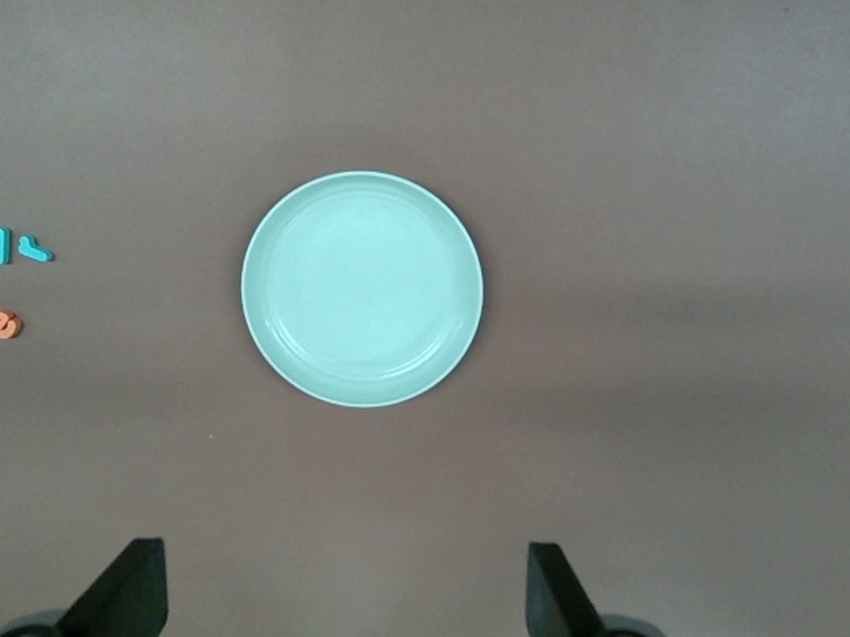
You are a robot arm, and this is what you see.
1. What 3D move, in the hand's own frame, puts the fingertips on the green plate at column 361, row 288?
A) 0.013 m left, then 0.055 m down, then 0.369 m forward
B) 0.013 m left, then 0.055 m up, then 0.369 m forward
B
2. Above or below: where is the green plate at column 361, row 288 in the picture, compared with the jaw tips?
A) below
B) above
B
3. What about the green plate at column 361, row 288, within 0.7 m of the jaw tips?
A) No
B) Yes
B
